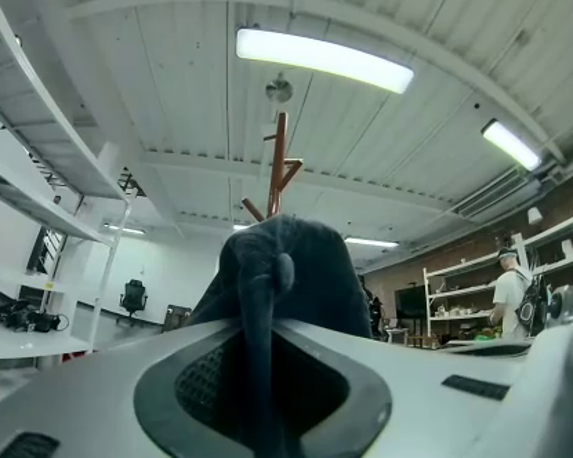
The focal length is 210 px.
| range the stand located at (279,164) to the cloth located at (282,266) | 0.49 meters |
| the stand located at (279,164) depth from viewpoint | 0.55 meters |
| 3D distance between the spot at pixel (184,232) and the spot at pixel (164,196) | 1.47 meters |
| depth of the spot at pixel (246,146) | 2.30 meters |
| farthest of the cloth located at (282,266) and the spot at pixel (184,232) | The spot at pixel (184,232) |
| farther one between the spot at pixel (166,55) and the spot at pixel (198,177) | The spot at pixel (198,177) |
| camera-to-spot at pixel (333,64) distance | 1.08 meters |
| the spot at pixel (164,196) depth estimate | 3.28 meters |
